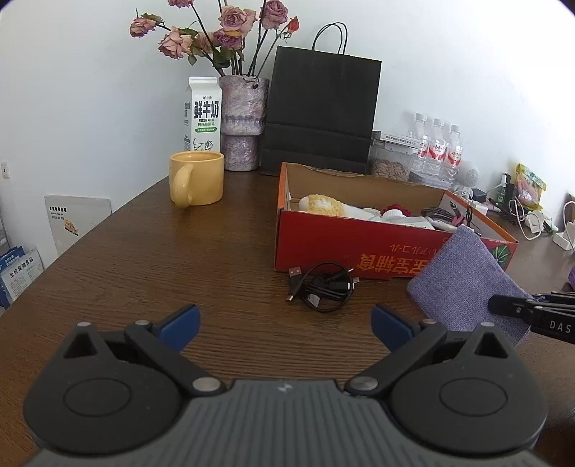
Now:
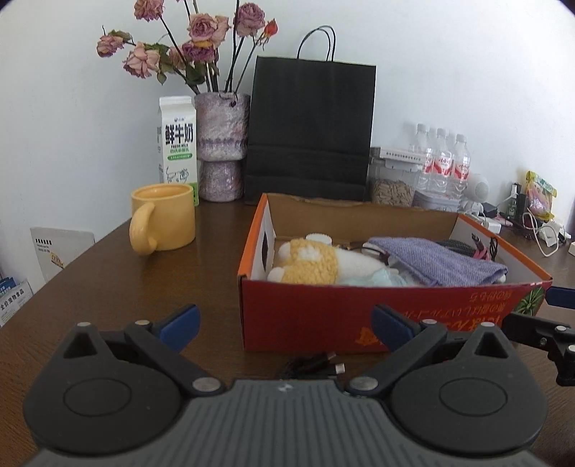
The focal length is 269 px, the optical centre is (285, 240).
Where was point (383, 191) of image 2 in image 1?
[381, 169]
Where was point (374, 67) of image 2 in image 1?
[380, 62]
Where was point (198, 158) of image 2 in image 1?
[221, 132]
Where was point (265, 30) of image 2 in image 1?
[289, 26]
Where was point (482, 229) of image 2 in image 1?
[461, 202]
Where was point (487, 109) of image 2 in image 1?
[482, 105]
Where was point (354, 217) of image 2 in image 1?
[356, 186]
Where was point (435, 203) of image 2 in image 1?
[428, 183]
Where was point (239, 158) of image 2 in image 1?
[257, 133]
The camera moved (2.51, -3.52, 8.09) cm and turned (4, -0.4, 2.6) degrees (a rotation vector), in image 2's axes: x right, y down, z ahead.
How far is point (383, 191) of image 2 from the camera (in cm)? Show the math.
Match in image 1: (381, 169)
Lens distortion: too large to triangulate
Estimated depth: about 54.6 cm
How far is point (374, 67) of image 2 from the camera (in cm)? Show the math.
Match in image 1: (380, 62)
Lens distortion: too large to triangulate
Estimated depth: about 44.3 cm
